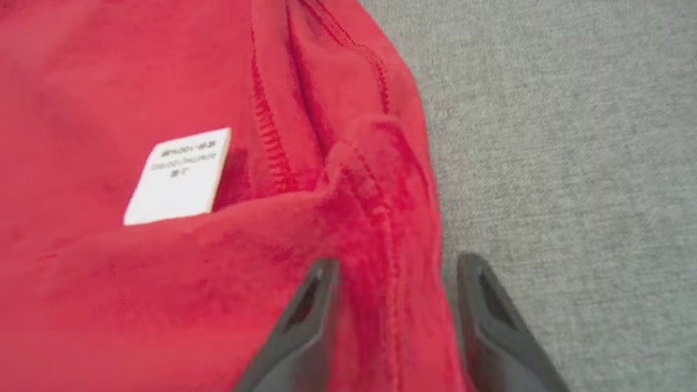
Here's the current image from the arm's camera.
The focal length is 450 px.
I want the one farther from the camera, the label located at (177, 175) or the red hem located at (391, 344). label
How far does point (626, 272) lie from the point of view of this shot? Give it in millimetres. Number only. 96
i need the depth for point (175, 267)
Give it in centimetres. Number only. 11.8
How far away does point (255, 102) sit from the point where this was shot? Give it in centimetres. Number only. 13.9
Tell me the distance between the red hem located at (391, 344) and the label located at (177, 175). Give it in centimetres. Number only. 8.1
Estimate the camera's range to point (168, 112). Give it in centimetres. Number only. 17.0
